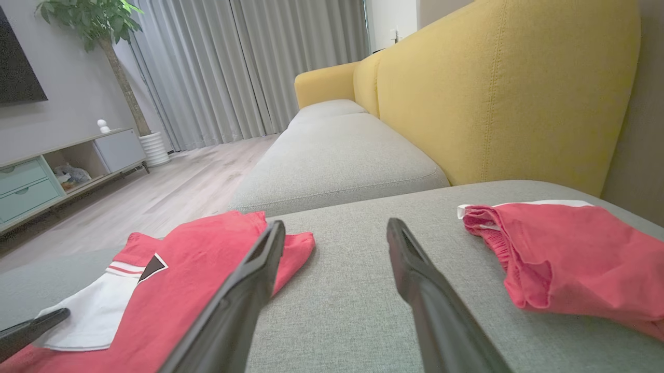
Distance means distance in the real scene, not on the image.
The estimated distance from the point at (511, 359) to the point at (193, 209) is 1.68 m.
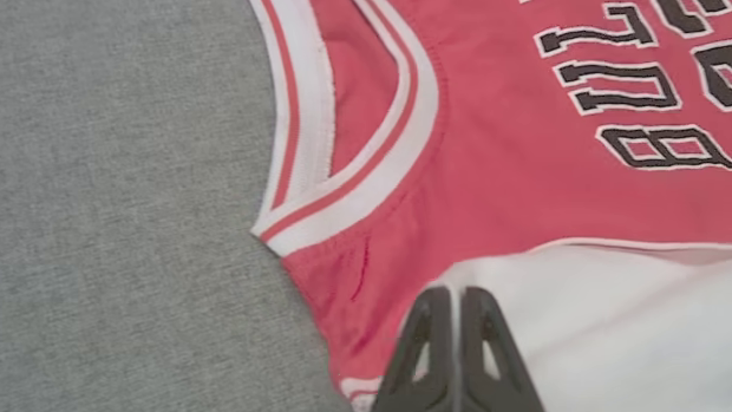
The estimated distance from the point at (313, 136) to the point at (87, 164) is 0.07 m.
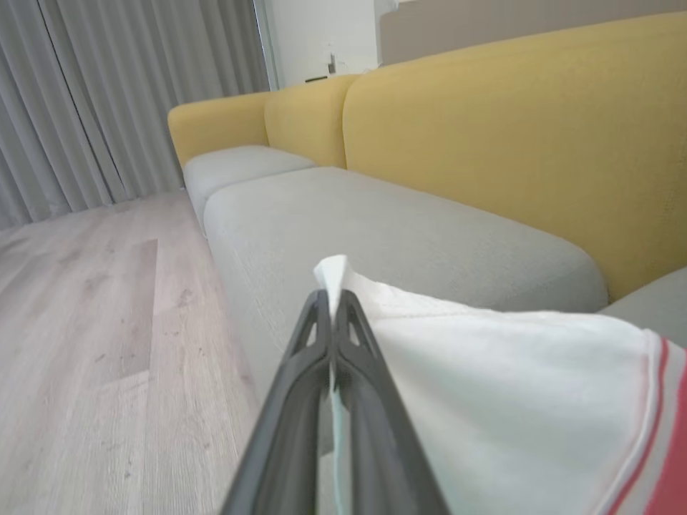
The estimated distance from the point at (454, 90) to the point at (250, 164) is 1.06 m.
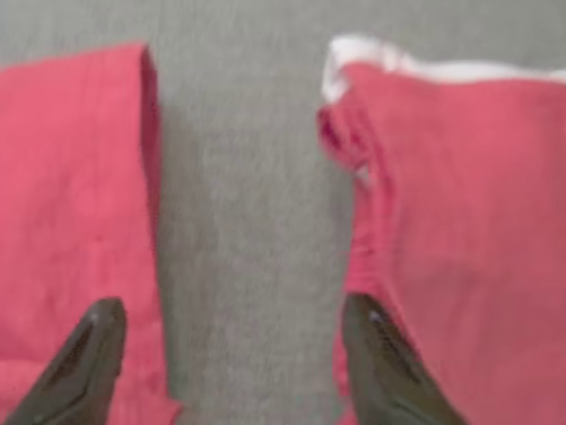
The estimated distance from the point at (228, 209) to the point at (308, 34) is 0.09 m.
